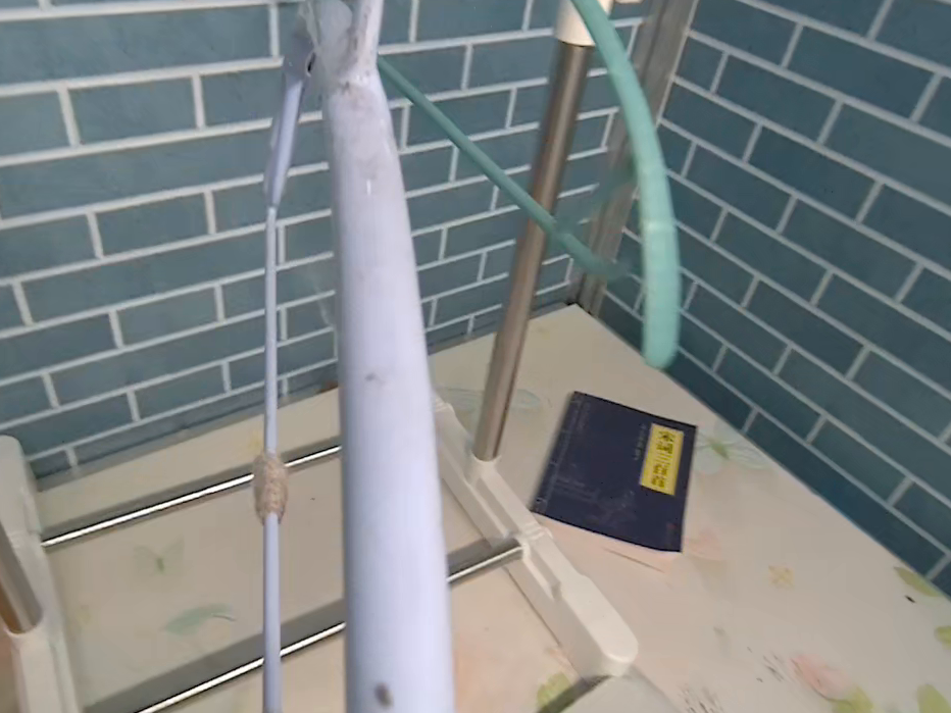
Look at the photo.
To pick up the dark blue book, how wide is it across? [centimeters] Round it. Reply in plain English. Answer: 13 centimeters wide.
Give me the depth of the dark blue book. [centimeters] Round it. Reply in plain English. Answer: Roughly 68 centimeters from the viewpoint.
